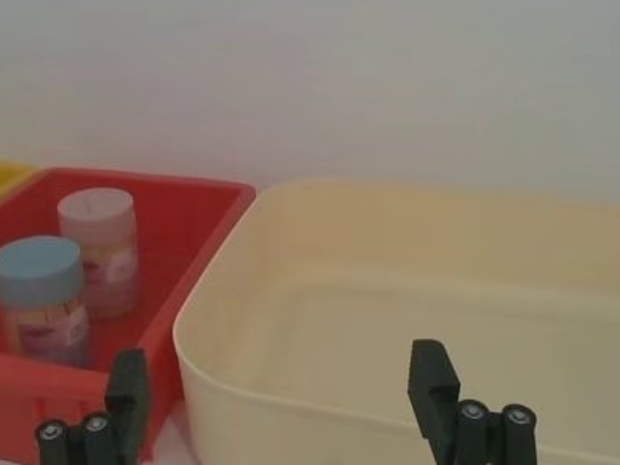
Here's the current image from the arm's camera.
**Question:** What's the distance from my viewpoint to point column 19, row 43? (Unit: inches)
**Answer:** Around 21.0 in.

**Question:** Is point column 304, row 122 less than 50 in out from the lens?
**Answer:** yes

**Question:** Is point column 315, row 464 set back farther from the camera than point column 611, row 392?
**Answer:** no

